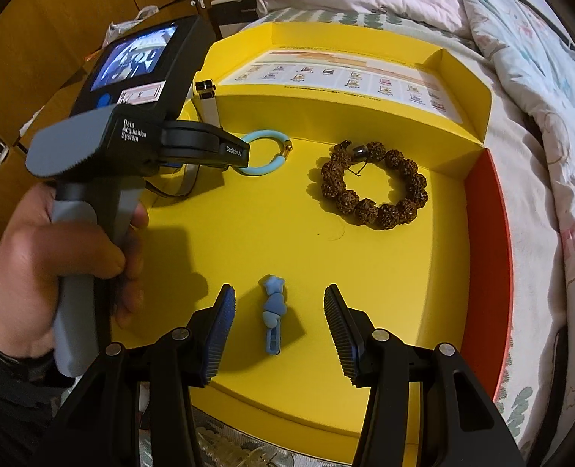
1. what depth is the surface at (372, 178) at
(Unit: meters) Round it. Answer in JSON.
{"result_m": 0.20}
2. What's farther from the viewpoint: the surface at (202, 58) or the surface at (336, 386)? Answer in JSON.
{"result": "surface at (336, 386)"}
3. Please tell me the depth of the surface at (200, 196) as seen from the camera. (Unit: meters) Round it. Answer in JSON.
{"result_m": 0.22}
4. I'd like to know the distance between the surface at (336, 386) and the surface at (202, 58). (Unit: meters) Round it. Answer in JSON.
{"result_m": 0.23}
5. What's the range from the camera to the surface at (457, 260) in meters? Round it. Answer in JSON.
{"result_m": 0.16}
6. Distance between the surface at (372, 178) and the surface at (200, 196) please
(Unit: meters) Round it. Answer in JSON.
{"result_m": 0.17}
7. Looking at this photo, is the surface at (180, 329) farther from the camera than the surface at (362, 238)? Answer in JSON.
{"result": false}
